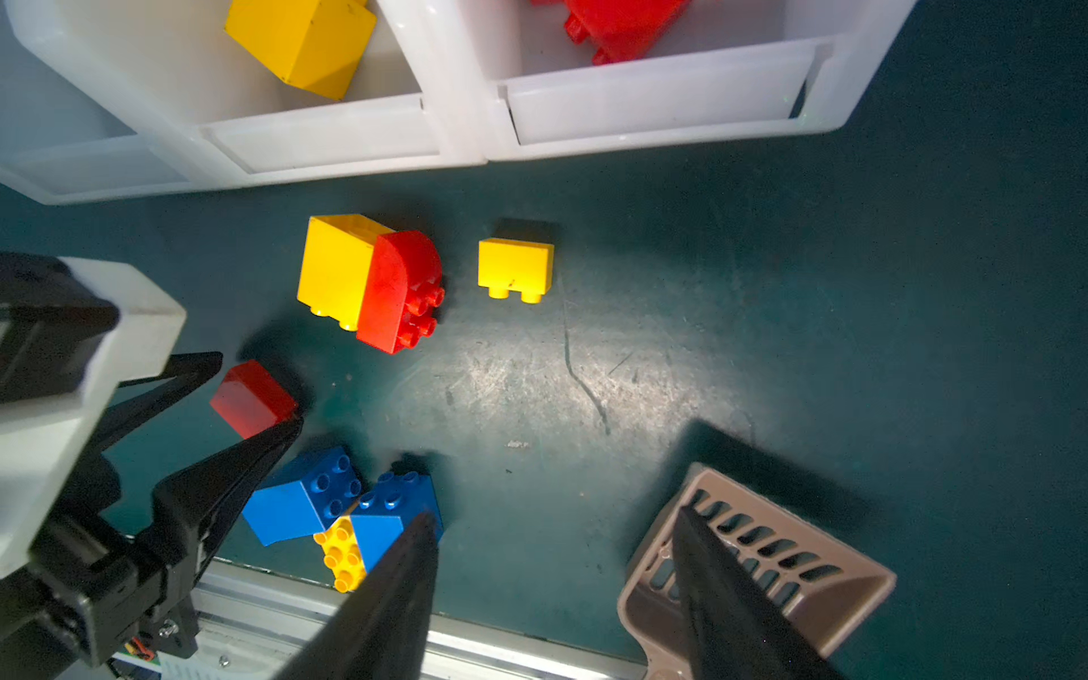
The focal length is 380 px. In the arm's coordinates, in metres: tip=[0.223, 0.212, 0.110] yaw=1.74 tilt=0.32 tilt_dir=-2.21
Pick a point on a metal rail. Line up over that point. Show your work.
Metal rail: pixel (282, 612)
Where the gripper would land: (586, 377)
Error right in the picture ~ -0.221 m
Error up in the picture ~ -0.194 m
Picture right, in the arm's axes = (cos(yaw), sin(yaw)) = (cos(1.74), sin(1.74)) = (-0.168, 0.986)
Picture up, in the arm's axes = (-sin(yaw), cos(yaw)) = (-0.986, -0.168)
Move = error right * picture right + error up * picture up = -0.221 * (-0.168, 0.986) + (-0.194) * (-0.986, -0.168) = (0.228, -0.185) m
Goal = tip + move = (0.223, 0.212) + (0.228, -0.185) = (0.451, 0.027) m
Distance to move = sqrt(0.228**2 + (-0.185)**2) = 0.294 m
Lined up already (within 0.02 m)? 0.294 >= 0.02, so no
